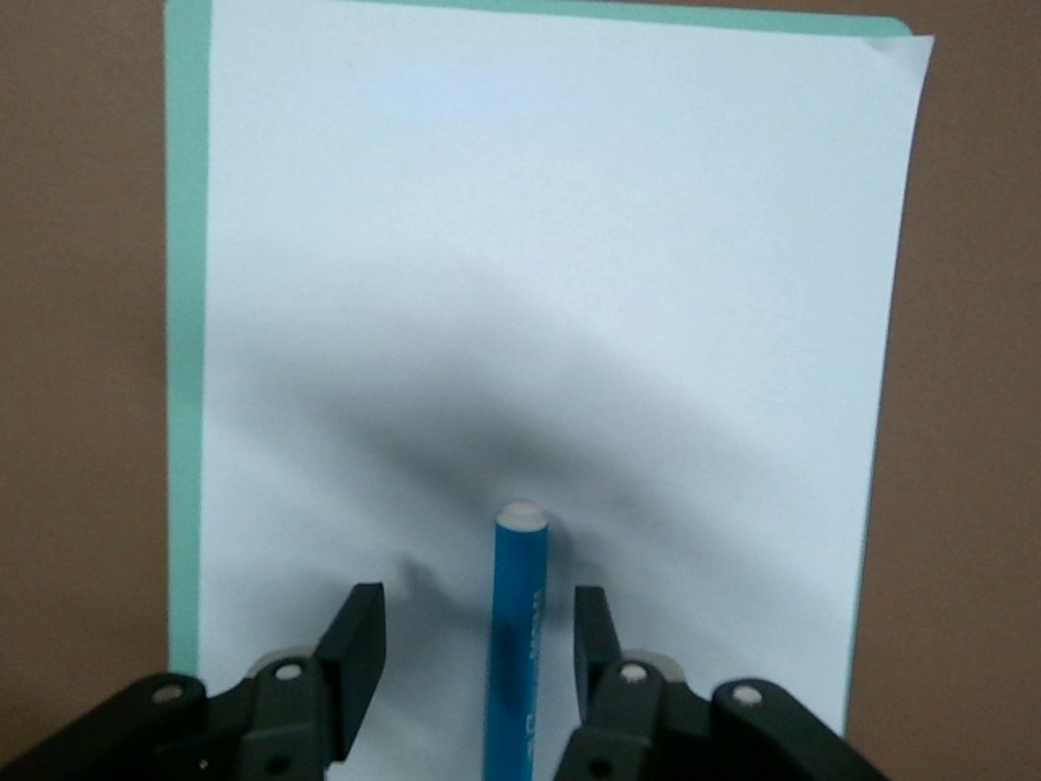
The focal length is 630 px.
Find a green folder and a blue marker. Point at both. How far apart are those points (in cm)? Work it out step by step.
Green folder: at (186, 405), depth ≈ 19.6 cm
Blue marker: at (518, 643), depth ≈ 19.1 cm
Difference across the image ≈ 12.7 cm
Depth difference = 19.6 − 19.1 = 0.5 cm
Total distance = √(difference across the image² + depth difference²) = √(12.7² + 0.5²) = 12.7 cm
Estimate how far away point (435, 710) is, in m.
0.205
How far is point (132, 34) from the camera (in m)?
0.186
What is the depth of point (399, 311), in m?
0.194
